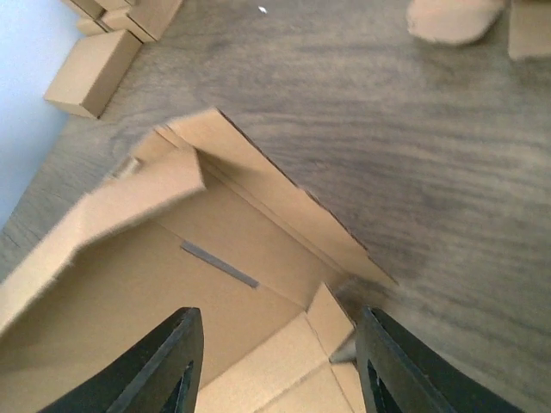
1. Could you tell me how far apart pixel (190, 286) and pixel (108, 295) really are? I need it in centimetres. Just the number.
3.4
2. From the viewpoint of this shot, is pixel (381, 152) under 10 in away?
Yes
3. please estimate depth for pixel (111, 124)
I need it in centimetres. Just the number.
46.7
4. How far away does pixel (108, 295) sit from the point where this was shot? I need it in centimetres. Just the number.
13.6
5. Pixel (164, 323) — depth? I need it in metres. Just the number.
0.081
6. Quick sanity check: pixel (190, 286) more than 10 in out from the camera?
No
